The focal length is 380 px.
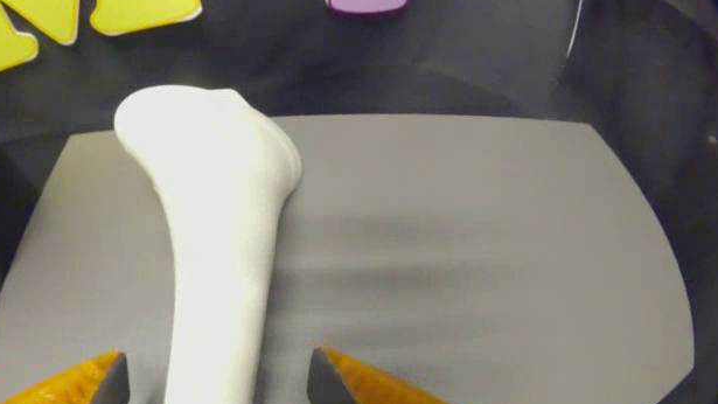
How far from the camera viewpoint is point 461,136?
0.365m

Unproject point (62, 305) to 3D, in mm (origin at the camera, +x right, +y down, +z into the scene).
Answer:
(-182, 77, 180)

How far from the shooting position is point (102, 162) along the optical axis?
261mm

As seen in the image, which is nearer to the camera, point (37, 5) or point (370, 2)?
point (37, 5)

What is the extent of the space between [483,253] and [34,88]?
656 millimetres

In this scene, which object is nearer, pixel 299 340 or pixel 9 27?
pixel 299 340

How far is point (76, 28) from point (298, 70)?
14.42 inches

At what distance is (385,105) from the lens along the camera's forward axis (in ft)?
2.441

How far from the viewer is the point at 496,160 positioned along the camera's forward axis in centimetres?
34.7

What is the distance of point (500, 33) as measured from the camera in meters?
0.622

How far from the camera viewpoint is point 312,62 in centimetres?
61.1

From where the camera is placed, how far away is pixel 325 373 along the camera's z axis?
0.133 m

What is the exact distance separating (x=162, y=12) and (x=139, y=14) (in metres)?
0.034

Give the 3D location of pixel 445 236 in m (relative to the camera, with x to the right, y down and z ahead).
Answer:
(0.064, 0.027, 0.274)

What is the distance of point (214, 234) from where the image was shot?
16.8 centimetres

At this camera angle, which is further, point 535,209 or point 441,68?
point 441,68

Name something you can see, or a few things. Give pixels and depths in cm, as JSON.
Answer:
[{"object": "white garment steamer", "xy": [211, 276], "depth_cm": 15.6}, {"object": "grey garment", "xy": [468, 276], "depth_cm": 25.4}]

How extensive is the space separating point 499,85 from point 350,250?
2.109 feet
